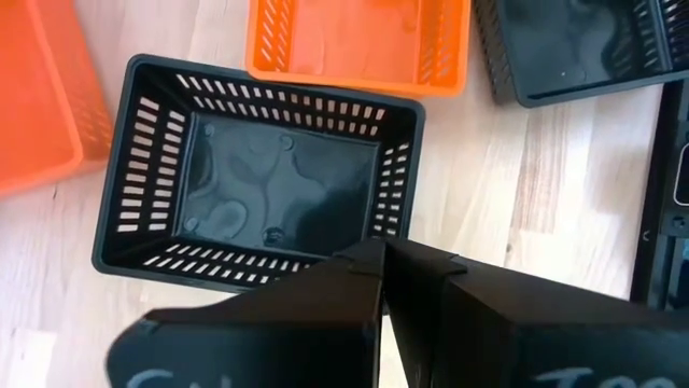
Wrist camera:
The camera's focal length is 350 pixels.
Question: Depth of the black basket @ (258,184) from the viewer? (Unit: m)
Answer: roughly 0.236 m

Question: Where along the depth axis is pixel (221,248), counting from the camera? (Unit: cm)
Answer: roughly 23.0 cm

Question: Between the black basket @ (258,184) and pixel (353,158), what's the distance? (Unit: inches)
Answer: roughly 2.6 in

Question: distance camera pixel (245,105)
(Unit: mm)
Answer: roughly 208 mm

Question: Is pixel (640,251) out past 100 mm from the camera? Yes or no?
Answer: yes

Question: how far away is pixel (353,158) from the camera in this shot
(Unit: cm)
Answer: roughly 23.9 cm

